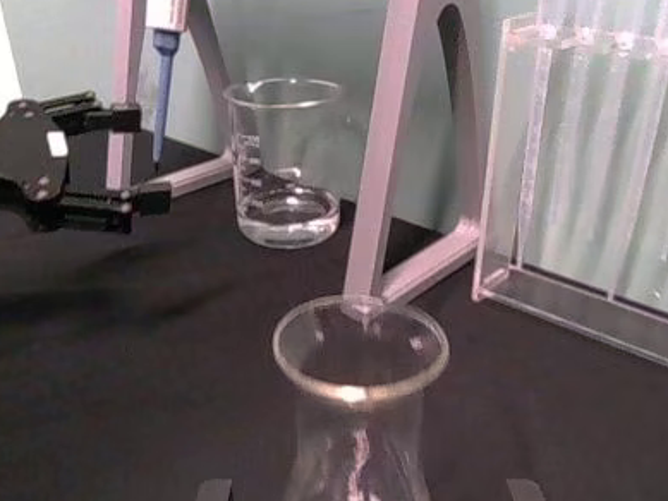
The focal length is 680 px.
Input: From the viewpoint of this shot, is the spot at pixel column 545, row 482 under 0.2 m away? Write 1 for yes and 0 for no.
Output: 0
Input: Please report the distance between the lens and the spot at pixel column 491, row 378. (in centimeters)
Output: roughly 39.2 cm
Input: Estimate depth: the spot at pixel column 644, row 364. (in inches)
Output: roughly 15.7 in
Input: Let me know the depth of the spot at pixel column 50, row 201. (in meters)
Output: roughly 0.351 m
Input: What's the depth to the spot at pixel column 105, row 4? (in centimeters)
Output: roughly 80.2 cm
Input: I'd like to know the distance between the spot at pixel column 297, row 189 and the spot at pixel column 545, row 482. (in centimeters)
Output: roughly 29.3 cm
